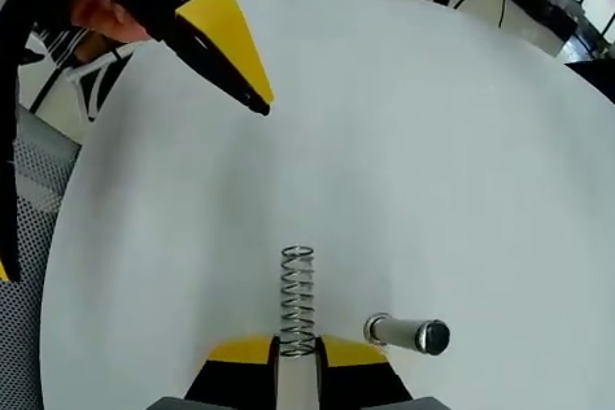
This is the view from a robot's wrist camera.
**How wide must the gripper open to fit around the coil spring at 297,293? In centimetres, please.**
approx. 1.6 centimetres

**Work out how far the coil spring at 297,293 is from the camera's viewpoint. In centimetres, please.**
approx. 13.2 centimetres

